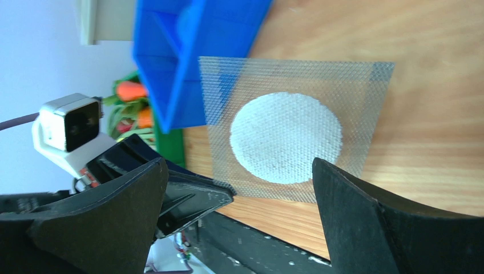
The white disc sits 52 millimetres from the gripper's fingertips.
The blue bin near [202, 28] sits 163 millimetres from the gripper's fingertips.
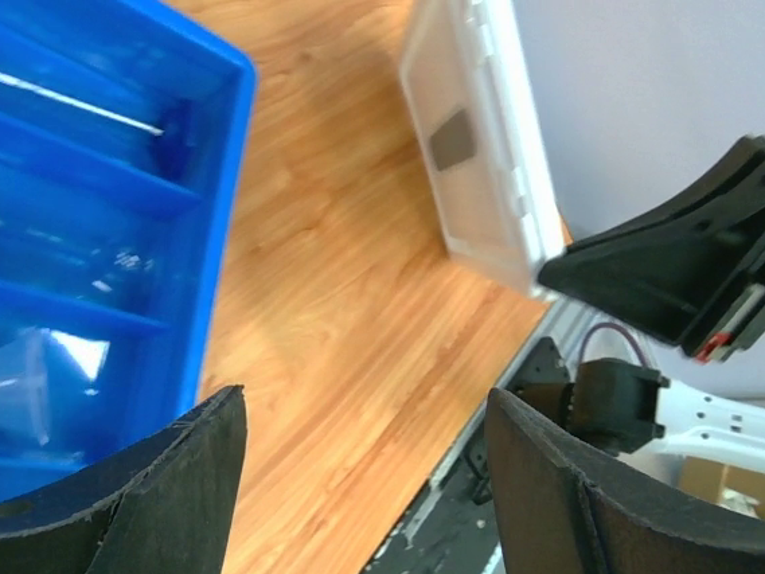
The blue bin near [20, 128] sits 259 millimetres from the gripper's fingertips.
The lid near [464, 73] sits 247 millimetres from the gripper's fingertips.
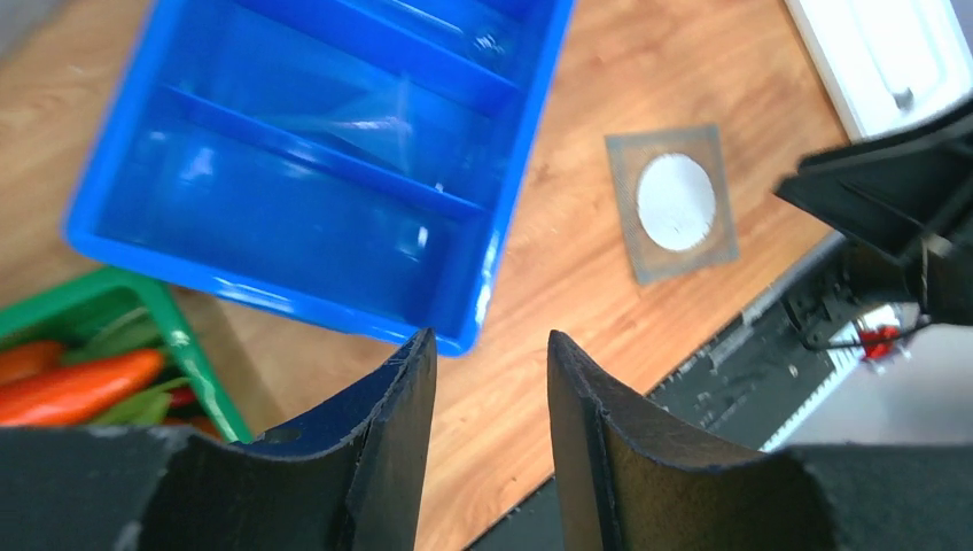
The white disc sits 341 millimetres from the gripper's fingertips.
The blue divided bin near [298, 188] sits 228 millimetres from the gripper's fingertips.
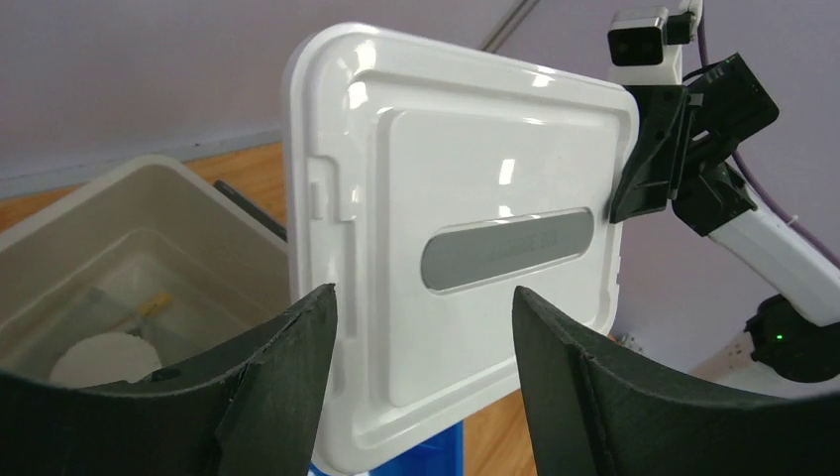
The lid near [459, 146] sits 89 millimetres from the gripper's fingertips.
